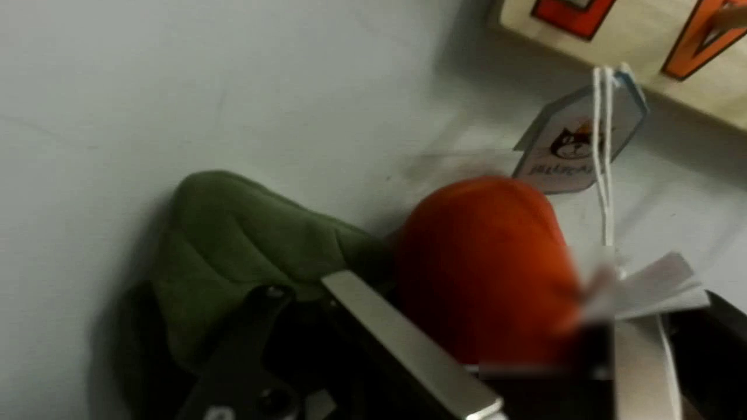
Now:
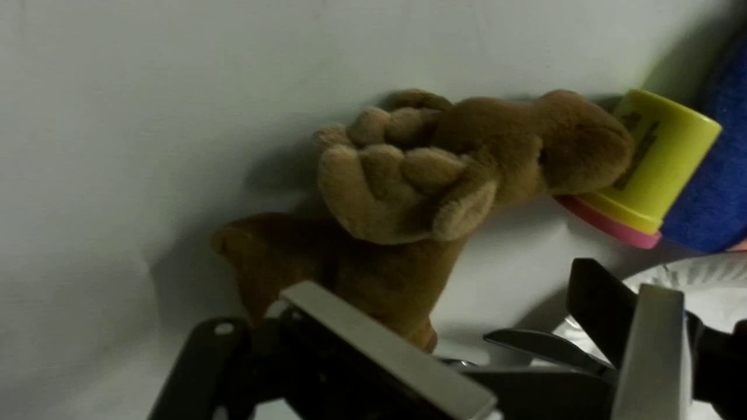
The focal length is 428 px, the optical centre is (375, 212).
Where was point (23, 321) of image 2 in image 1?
out of view
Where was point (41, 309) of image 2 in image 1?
out of view
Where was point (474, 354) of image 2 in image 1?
out of view
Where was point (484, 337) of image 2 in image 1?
out of view
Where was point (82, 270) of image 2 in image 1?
out of view
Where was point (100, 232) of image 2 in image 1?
out of view
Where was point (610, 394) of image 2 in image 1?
on the gripper
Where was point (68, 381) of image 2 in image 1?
out of view
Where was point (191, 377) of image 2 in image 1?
on the gripper
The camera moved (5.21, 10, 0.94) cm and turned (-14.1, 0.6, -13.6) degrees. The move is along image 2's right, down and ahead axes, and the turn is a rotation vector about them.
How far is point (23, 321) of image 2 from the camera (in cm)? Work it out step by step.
In image 1: out of view, so can't triangulate
Depth by eye ≈ 28.0 cm
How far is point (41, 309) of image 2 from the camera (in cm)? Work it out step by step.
In image 1: out of view, so can't triangulate
Depth by eye ≈ 27.5 cm
